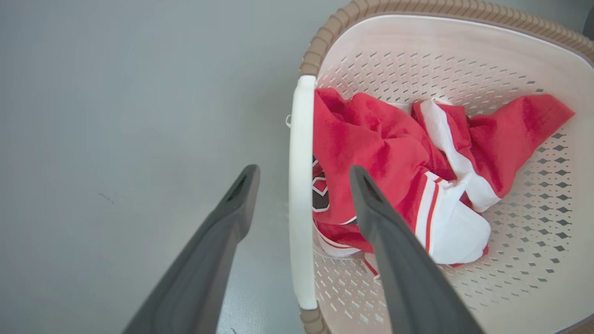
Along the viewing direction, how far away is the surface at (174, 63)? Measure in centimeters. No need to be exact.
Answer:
22
